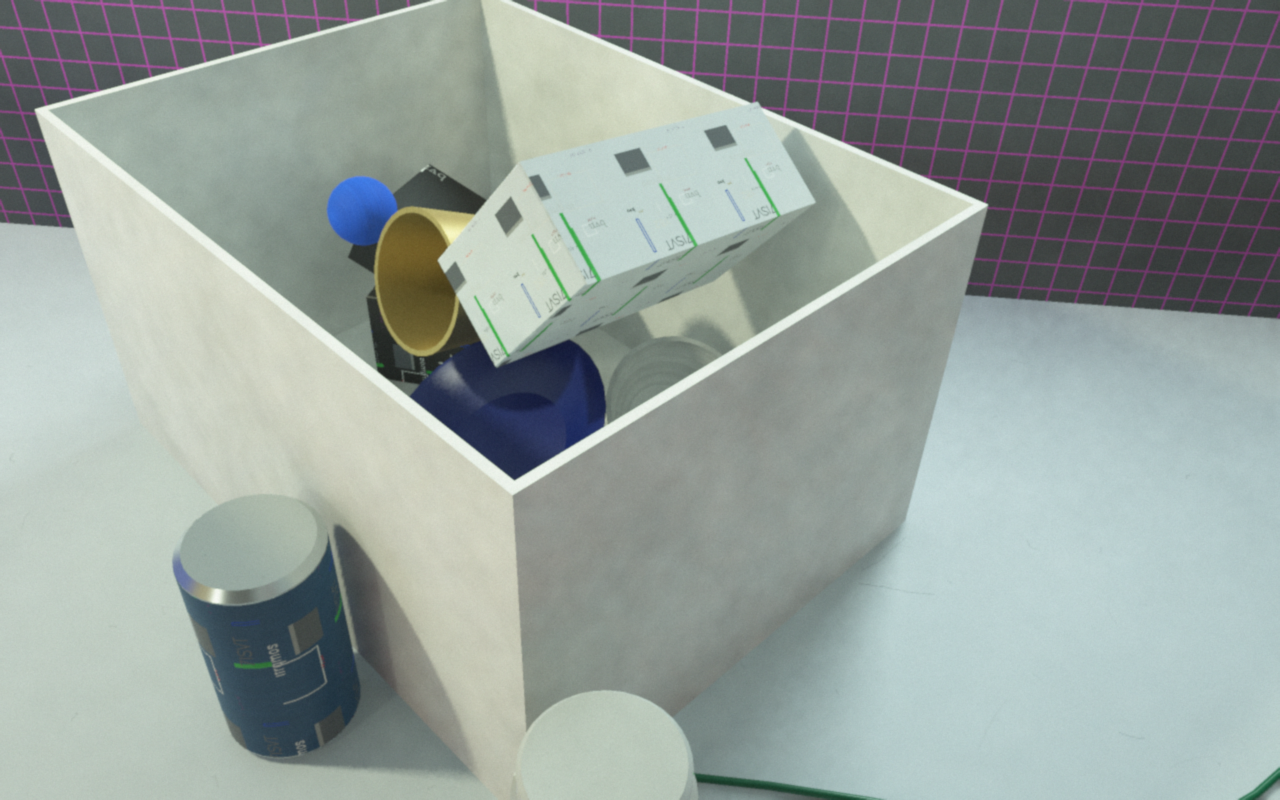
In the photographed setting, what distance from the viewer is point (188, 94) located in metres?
0.64

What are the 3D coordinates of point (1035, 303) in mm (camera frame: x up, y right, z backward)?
(77, 314, -869)

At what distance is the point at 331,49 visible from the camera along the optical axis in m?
0.69

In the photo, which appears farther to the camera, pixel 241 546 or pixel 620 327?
pixel 620 327

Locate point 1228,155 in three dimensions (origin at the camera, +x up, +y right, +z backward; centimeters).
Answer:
(22.2, 53.4, -99.5)

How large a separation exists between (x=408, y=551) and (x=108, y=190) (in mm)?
255

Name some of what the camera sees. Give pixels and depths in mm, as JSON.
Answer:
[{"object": "box", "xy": [620, 227], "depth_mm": 496}]

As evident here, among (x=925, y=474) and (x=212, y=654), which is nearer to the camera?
(x=212, y=654)

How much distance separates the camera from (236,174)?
2.240 ft

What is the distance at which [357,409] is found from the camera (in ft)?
1.44

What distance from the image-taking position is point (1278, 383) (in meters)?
0.80

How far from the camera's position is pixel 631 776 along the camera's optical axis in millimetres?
381

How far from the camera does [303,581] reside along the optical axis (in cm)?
47.2

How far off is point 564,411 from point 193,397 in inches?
8.06

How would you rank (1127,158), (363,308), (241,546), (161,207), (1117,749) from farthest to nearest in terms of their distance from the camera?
1. (1127,158)
2. (363,308)
3. (1117,749)
4. (161,207)
5. (241,546)

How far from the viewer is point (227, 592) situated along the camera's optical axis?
18.11 inches

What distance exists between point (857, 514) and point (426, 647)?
9.85 inches

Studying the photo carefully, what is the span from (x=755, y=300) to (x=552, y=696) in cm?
31.0
